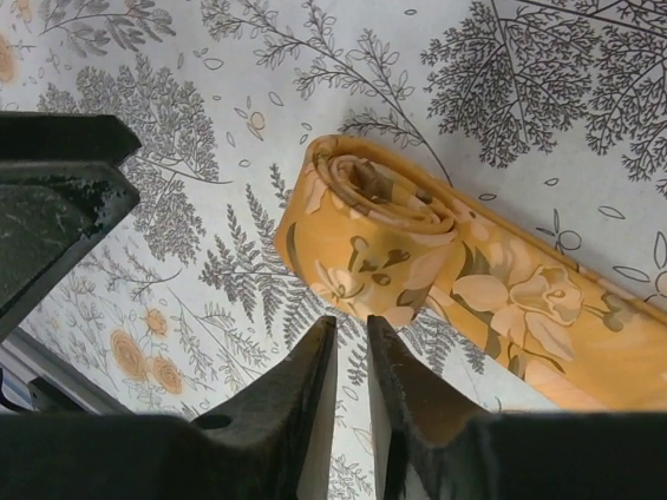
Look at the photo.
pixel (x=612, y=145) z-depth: 0.143 metres
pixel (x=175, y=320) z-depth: 0.305 metres
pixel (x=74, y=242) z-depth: 0.125 metres
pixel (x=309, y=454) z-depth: 0.077 metres
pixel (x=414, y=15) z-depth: 0.164 metres
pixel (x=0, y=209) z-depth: 0.117 metres
